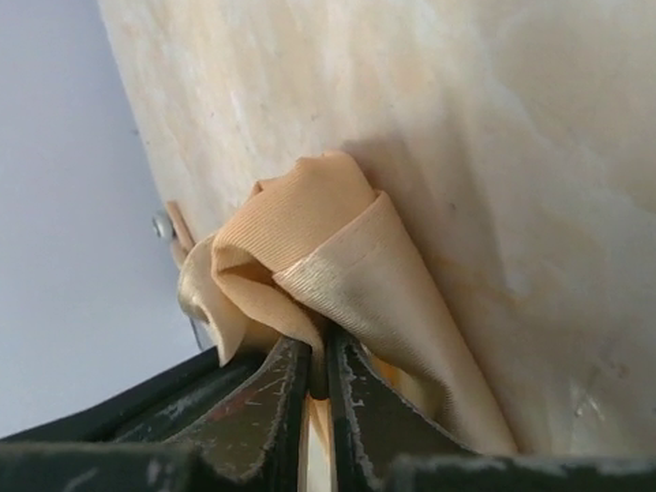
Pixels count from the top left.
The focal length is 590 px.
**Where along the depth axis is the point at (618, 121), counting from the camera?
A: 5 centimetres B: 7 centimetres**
B

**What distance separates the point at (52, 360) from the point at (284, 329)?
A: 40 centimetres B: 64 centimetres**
B

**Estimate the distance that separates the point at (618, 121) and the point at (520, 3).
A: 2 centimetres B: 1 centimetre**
A

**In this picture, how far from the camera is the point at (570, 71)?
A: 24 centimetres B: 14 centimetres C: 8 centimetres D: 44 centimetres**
C

